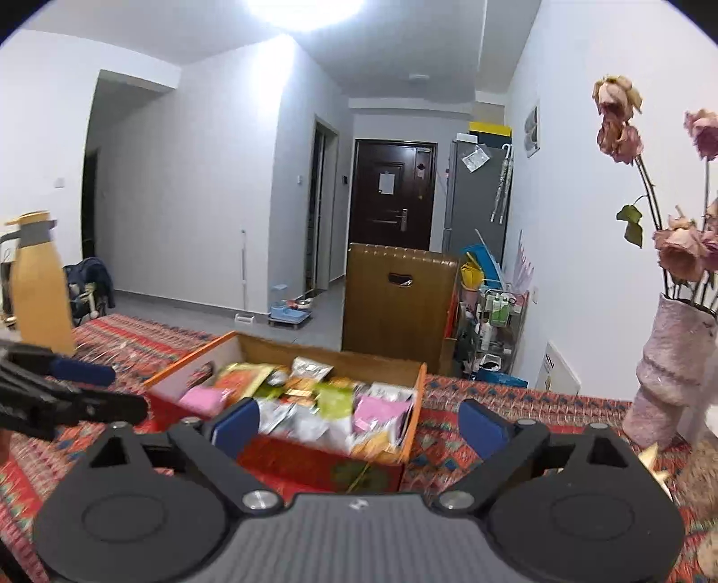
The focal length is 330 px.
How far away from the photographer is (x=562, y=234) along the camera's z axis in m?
1.280

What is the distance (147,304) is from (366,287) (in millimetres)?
3022

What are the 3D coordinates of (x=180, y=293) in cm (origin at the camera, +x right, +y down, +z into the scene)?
(-186.8, -31.2, 310.6)

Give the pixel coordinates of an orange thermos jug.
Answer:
[38, 287]

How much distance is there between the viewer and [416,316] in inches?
45.49

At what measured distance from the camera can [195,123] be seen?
2.524m

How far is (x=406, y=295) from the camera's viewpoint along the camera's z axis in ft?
3.794

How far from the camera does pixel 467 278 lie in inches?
97.45

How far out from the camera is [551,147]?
1380mm

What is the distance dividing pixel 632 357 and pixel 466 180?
2.402m

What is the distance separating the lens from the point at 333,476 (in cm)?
30.5

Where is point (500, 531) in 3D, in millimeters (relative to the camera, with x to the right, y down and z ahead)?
(23, 35, 45)

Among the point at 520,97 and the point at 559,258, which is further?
the point at 520,97

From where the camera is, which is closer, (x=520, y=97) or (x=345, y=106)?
(x=520, y=97)

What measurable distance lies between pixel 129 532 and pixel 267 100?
3.133 meters

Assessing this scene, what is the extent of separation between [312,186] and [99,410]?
3.731 meters

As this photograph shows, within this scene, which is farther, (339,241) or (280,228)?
(339,241)

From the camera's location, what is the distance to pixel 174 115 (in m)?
2.549
